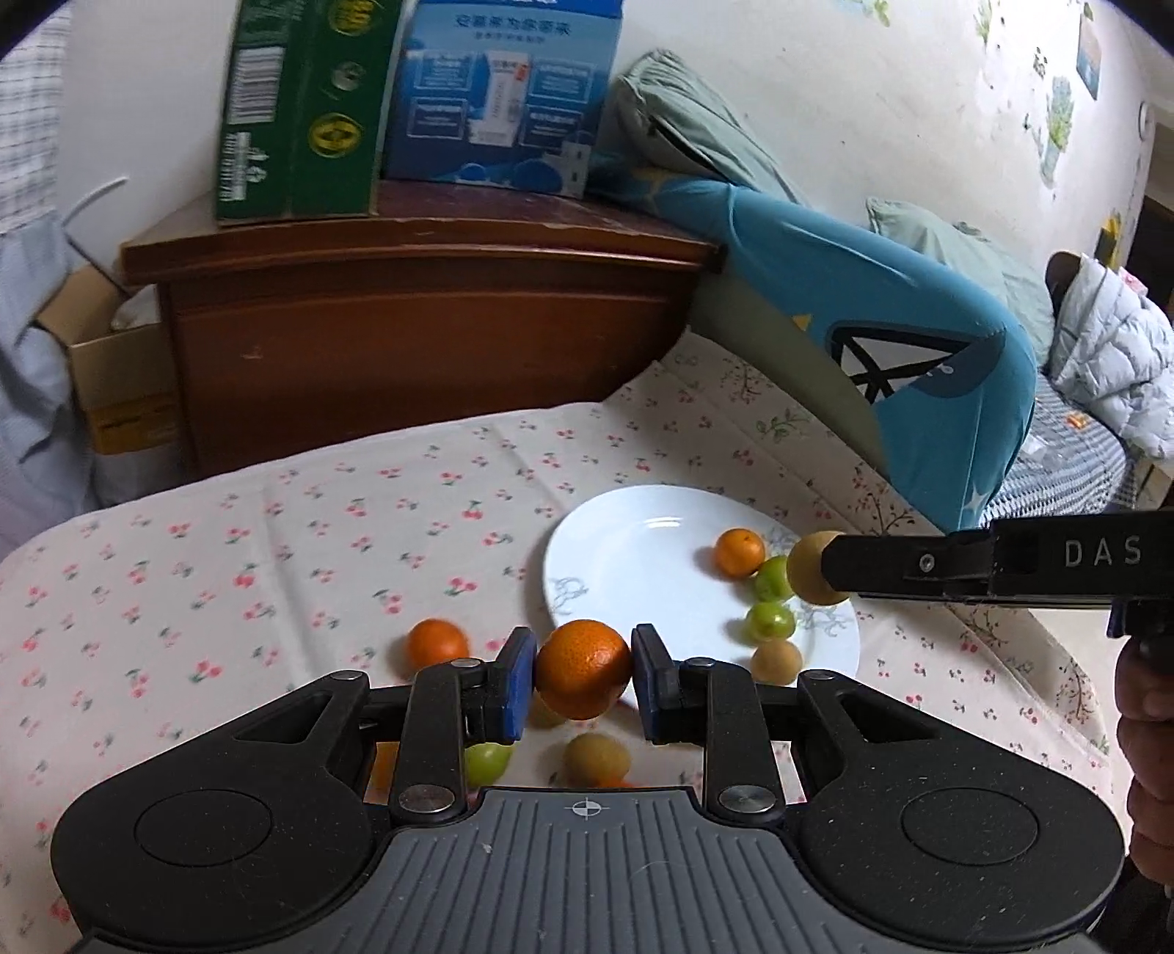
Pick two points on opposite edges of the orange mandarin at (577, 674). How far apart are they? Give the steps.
Physical size ≈ 2.7 cm
Edge pixels: (552, 711), (611, 627)
Size in pixels = sqrt((611 - 552)^2 + (711 - 627)^2) = 103 px
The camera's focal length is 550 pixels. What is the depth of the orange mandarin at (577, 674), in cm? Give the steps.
Depth = focal length * physical size / size in pixels = 550 * 2.7 / 103 = 14.4 cm
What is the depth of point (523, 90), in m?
0.476
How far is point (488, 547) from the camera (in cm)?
33.8
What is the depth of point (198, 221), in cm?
29.0
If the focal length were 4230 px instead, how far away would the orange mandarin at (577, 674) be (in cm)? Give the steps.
Depth = focal length * physical size / size in pixels = 4230 * 2.7 / 103 = 110.9 cm
